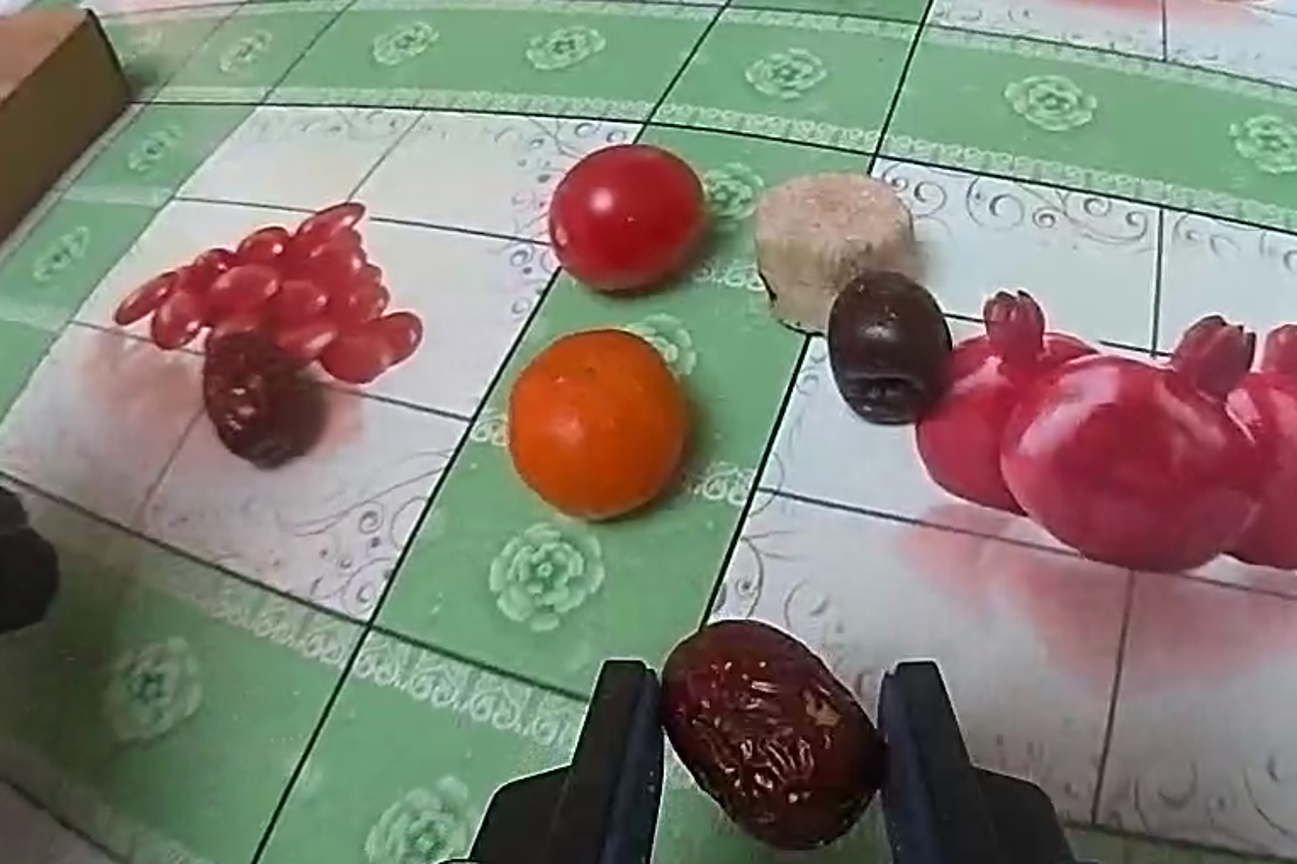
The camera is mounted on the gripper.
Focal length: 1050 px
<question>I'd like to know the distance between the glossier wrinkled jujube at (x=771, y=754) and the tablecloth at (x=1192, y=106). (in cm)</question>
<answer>I'd say 20.7 cm.</answer>
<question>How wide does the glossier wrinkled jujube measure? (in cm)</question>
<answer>roughly 2.0 cm</answer>
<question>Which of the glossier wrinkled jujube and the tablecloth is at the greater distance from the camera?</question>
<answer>The tablecloth is deeper.</answer>
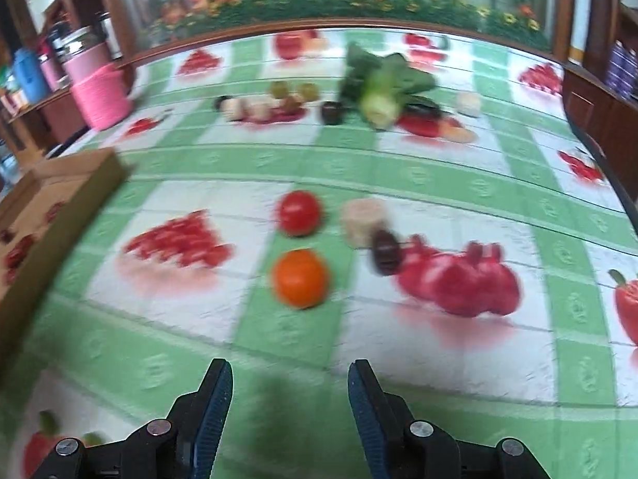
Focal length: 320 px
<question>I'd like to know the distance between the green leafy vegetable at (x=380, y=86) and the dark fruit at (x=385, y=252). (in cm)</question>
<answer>I'd say 20.9 cm.</answer>
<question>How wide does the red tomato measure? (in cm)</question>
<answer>roughly 3.2 cm</answer>
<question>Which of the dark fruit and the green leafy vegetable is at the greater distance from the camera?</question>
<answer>The green leafy vegetable is deeper.</answer>
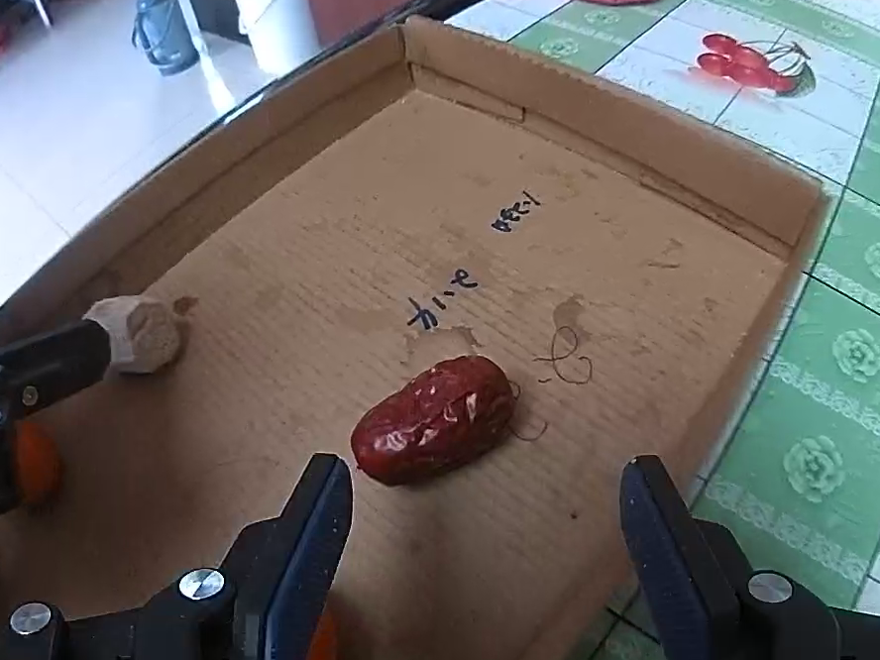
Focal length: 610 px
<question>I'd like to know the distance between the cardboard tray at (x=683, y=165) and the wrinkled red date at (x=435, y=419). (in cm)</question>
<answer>I'd say 13.0 cm.</answer>
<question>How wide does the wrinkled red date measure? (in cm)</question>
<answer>roughly 2.6 cm</answer>
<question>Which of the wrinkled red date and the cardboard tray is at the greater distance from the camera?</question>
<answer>The cardboard tray is deeper.</answer>
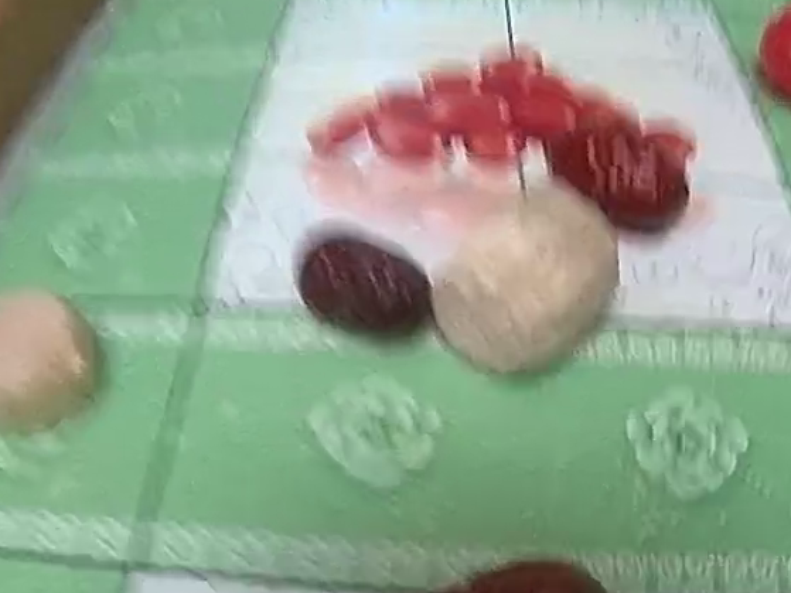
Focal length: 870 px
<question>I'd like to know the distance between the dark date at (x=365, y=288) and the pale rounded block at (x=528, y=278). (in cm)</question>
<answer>I'd say 3.1 cm.</answer>
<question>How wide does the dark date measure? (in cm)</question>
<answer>roughly 1.8 cm</answer>
